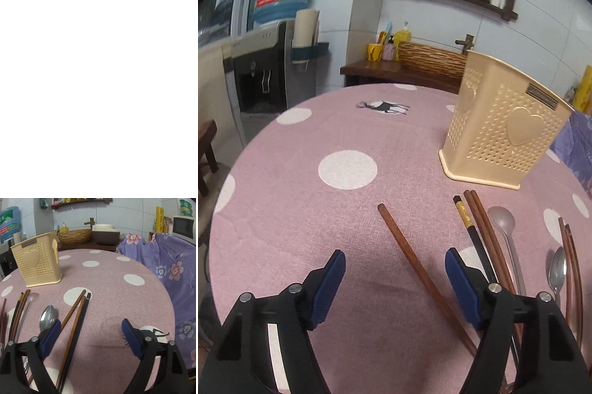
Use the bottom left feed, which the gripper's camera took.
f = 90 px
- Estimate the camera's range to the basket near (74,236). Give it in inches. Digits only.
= 26.7
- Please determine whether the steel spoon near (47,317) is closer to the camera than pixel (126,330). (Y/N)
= N
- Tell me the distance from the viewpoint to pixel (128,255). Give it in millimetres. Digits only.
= 662
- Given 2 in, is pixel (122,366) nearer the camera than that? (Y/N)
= N
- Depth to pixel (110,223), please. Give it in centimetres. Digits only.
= 88.5
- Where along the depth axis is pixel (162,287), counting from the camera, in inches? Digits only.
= 10.0
